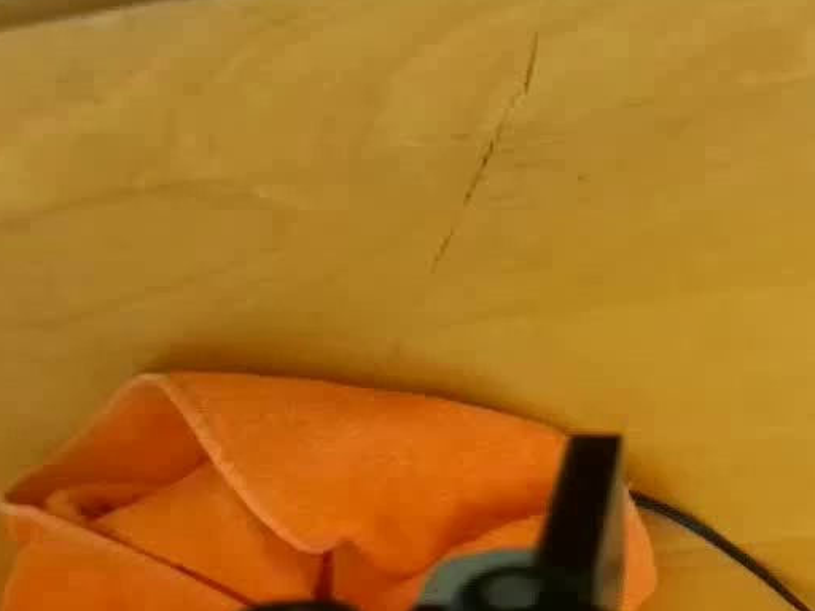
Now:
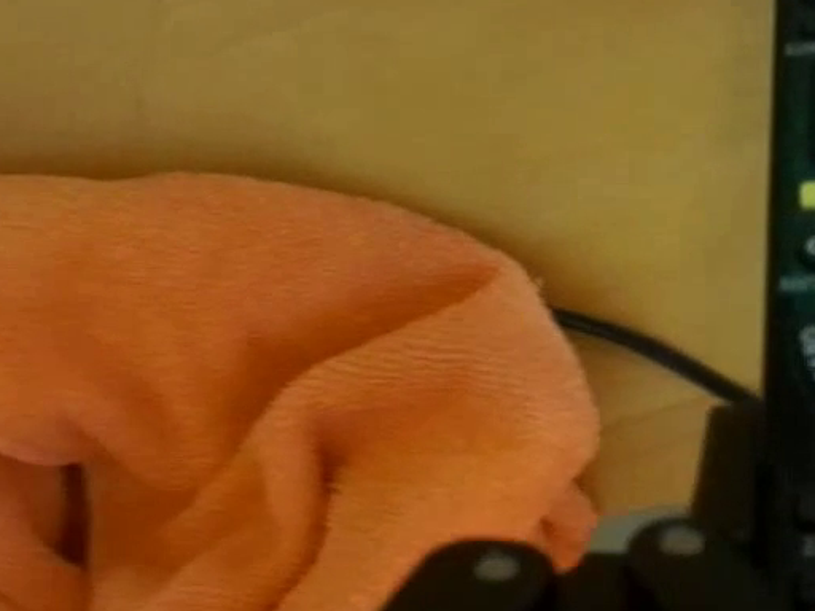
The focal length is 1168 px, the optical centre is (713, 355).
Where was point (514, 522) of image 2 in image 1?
out of view
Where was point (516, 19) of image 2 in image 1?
[637, 336]
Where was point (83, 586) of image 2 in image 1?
out of view
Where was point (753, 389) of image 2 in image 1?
[743, 547]
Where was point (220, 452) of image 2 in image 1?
[428, 559]
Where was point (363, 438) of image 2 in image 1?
hidden
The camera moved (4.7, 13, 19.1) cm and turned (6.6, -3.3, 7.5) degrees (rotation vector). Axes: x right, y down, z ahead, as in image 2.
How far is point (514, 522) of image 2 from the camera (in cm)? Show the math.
In image 1: out of view, so can't triangulate
Depth ≈ 26.4 cm
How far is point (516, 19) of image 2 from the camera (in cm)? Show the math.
In image 1: (637, 336)
Lens distortion: small
With the camera's turn undone = (637, 336) rotated by (-6.6, 3.3, -7.5) degrees = (711, 476)
Disparity in y = 476 − 19 = 457 px
Pixels from centre = 476 − 355 = 121 px
Depth = (focal length × move down − pixels from centre × move ahead) / disparity = (1168 × 13 − 121 × 19.1) / 457 = (15184 − 2311.1) / 457 = 12872.9 / 457 = 28.2 cm
